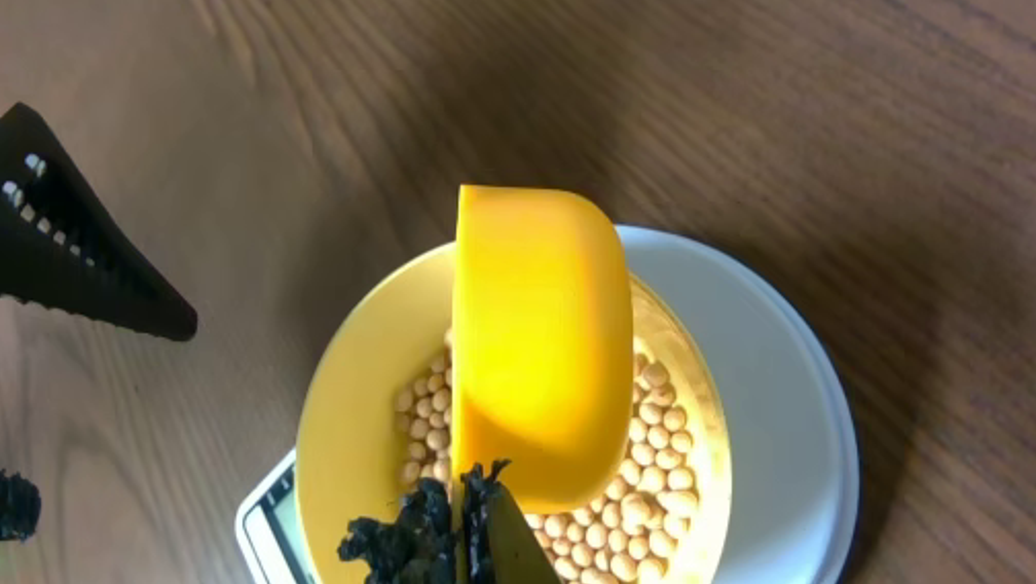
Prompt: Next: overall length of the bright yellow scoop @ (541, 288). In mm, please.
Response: 59

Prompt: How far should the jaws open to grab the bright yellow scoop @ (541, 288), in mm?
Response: 32

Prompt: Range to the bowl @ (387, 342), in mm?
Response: 204

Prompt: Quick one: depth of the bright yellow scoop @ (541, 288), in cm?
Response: 11.6

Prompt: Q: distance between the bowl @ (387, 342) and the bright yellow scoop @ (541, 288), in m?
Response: 0.095

